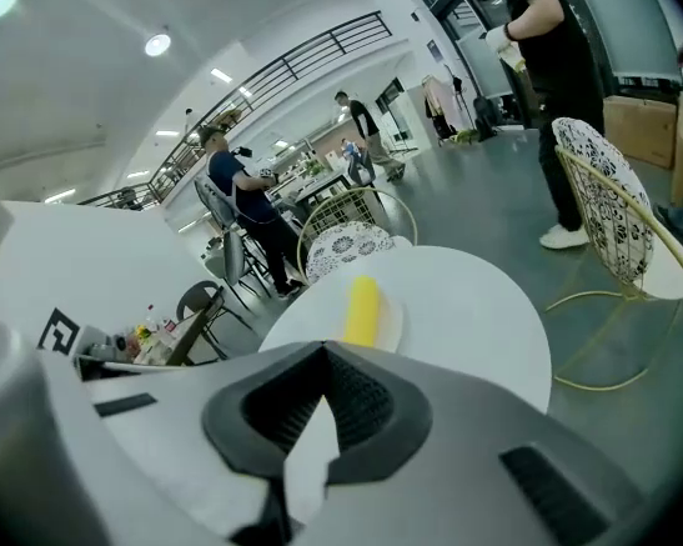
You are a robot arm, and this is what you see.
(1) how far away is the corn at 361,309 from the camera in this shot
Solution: 29.8 centimeters.
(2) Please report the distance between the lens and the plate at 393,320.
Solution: About 30.8 centimeters from the camera.
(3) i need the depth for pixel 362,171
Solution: Somewhere near 205.6 centimeters.
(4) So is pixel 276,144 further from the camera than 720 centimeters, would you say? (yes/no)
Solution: no
